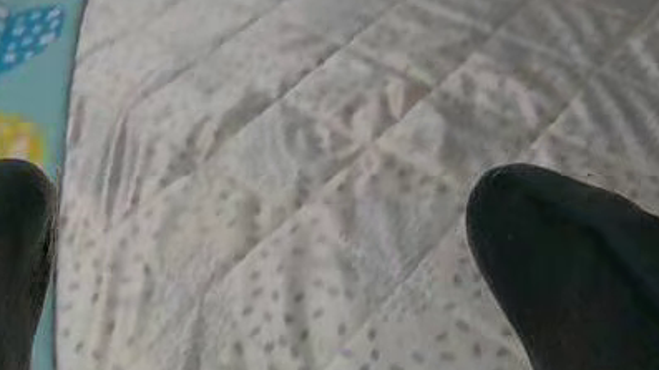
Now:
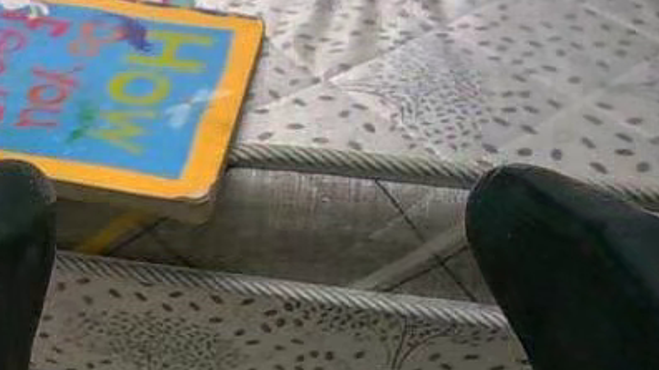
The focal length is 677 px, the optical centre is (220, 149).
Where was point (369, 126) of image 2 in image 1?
out of view
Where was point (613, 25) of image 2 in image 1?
[485, 344]
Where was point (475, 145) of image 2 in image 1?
out of view
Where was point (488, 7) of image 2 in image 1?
[359, 337]
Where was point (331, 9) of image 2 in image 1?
out of view
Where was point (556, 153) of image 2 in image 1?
out of view
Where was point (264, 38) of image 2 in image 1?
out of view
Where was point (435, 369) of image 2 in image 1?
out of view
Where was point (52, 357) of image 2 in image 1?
out of view
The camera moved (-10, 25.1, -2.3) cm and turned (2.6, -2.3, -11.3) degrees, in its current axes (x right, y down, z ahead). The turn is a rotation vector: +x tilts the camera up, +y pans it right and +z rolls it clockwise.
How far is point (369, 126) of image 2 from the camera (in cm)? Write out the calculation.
Same point in image 1: out of view, so can't triangulate
Depth ≈ 35.5 cm
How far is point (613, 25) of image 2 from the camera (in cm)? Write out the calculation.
Same point in image 1: (485, 344)
Lens distortion: small
Corrected for the turn = (485, 344) rotated by (-2.6, 2.3, 11.3) degrees = (473, 434)
Parallax in y = 434 - 25 = 409 px
Pixels from centre = 434 - 149 = 285 px
Depth = (focal length × move down - pixels from centre × move ahead) / parallax = (677 × 25.1 - 285 × (-2.3)) / 409 = (16992.7 - (-655.5)) / 409 = 17648.2 / 409 = 43.1 cm
